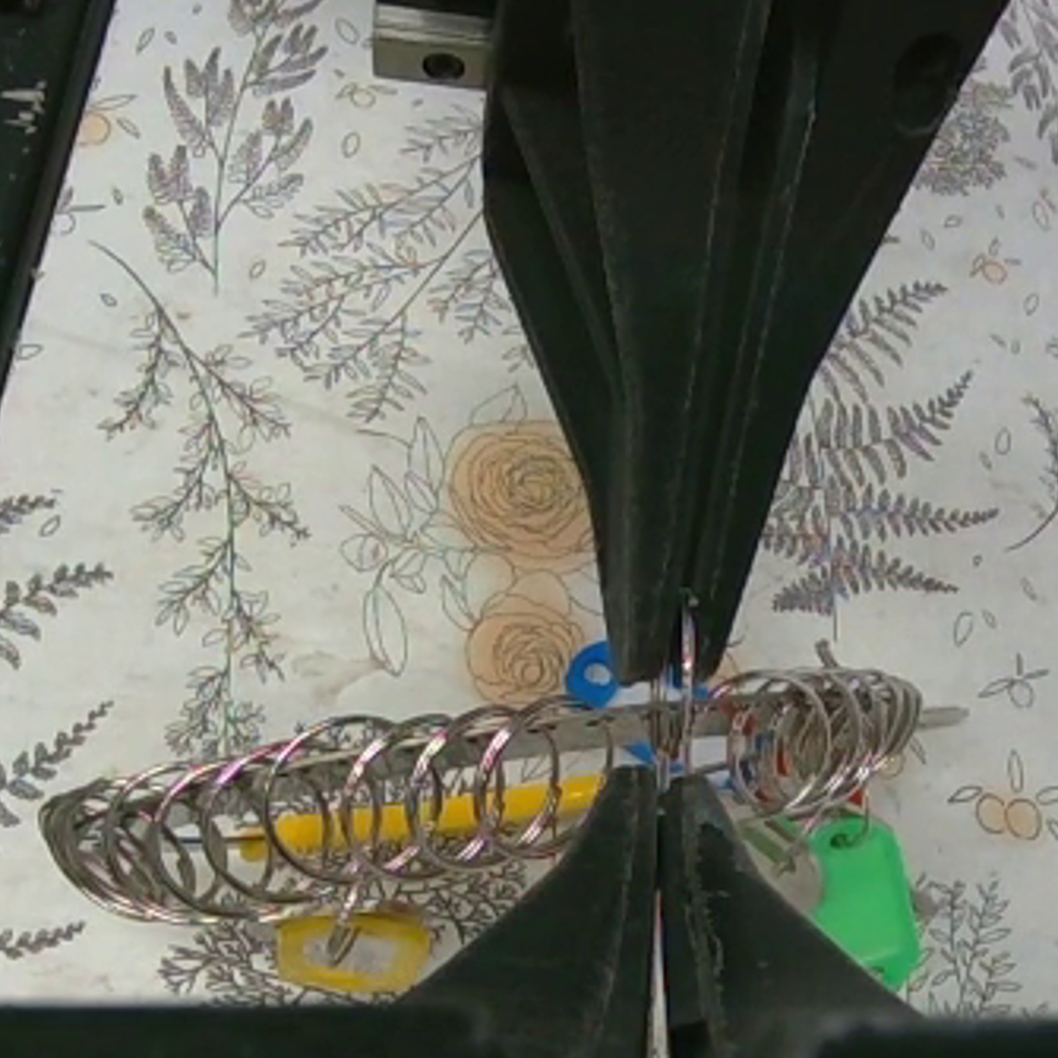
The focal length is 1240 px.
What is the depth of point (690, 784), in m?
0.141
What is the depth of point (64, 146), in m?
0.284
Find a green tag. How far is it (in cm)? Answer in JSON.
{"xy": [863, 914], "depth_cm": 23.6}
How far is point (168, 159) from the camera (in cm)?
29.0
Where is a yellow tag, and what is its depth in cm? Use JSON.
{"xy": [386, 955], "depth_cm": 23.1}
